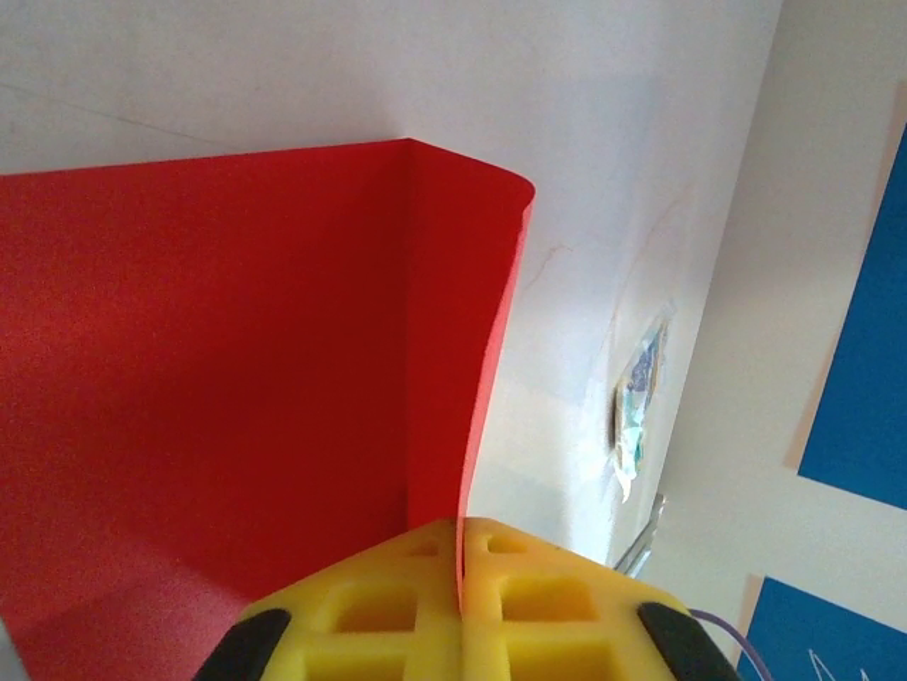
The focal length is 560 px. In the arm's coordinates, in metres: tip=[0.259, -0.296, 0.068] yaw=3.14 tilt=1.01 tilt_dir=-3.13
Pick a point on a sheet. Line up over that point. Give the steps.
Sheet: at (214, 356)
Spot straight below the gripper: (266, 455)
Gap right in the image ≈ -0.006 m
Gap up in the image ≈ 0.026 m
Image right, in the arm's axes = (cos(yaw), sin(yaw)) = (cos(3.14), sin(3.14)) = (-1.000, 0.002)
Image up, in the arm's axes = (-sin(yaw), cos(yaw)) = (-0.002, -1.000)
Move = gap right · image right + gap up · image up = -0.006 · (-1.000, 0.002) + 0.026 · (-0.002, -1.000) = (0.006, -0.026) m
Target = tip + move = (0.259, -0.296) + (0.006, -0.026) = (0.265, -0.322) m
Length of the move = √(0.006² + (-0.026)²) = 0.027 m
Lined up before moving (within 0.02 m)? 0.027 ≥ 0.02, so no
